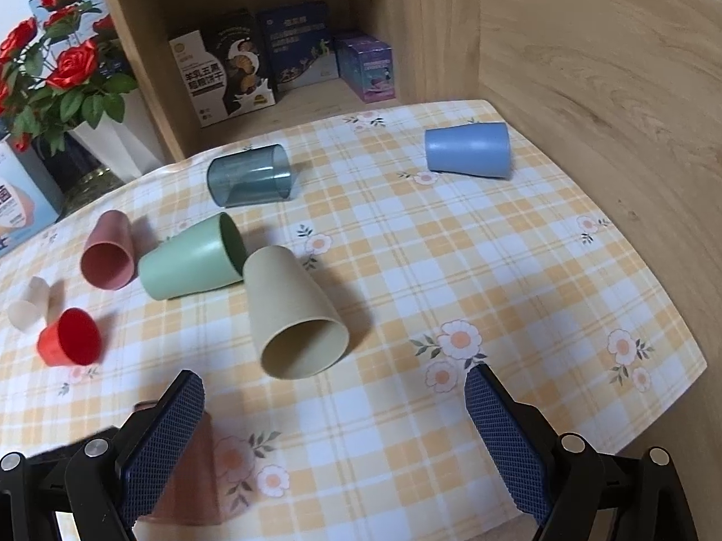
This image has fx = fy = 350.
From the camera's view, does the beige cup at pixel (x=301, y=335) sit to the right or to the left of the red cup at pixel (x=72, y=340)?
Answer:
Right.
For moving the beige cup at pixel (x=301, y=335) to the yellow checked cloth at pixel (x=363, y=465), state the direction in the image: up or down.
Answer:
Down.
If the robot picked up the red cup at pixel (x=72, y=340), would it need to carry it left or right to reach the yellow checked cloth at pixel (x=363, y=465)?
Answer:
Right.
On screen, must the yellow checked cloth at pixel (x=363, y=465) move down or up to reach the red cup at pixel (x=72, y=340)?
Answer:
Up.
